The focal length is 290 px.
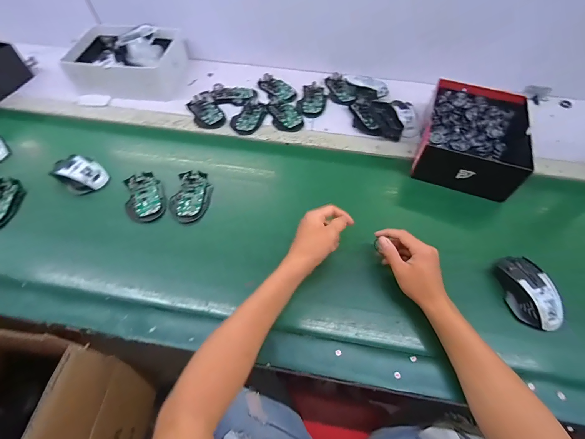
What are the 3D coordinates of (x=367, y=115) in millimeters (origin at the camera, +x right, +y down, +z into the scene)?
(178, -247, 695)

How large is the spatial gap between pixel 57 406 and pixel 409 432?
0.54 meters

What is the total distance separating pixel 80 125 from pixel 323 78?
2.024 ft

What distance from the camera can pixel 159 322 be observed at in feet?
1.49

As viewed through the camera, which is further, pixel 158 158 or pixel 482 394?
pixel 158 158

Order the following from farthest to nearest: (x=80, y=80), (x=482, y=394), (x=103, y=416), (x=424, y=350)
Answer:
1. (x=80, y=80)
2. (x=103, y=416)
3. (x=424, y=350)
4. (x=482, y=394)

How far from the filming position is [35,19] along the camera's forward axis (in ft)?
3.28

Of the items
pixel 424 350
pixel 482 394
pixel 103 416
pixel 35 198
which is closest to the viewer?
pixel 482 394

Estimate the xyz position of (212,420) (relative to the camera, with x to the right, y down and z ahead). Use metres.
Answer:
(-0.088, 0.220, 0.321)

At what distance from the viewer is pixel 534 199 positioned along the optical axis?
61.6cm

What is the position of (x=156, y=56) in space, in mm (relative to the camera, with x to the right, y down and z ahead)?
(-338, -406, 730)

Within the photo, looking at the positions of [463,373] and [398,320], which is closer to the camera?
[463,373]

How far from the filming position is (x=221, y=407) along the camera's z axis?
33.6 centimetres

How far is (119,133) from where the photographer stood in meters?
0.68

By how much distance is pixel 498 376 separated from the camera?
1.224 ft

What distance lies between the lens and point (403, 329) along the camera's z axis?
17.79 inches

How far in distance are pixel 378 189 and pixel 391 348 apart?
0.30 m

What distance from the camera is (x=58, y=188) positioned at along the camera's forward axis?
0.59m

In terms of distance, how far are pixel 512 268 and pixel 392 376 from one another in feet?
0.86

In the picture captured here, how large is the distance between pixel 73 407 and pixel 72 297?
158 mm

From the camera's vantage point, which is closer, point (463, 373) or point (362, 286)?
point (463, 373)

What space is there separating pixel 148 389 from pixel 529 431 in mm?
653

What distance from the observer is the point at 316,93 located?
2.511 ft
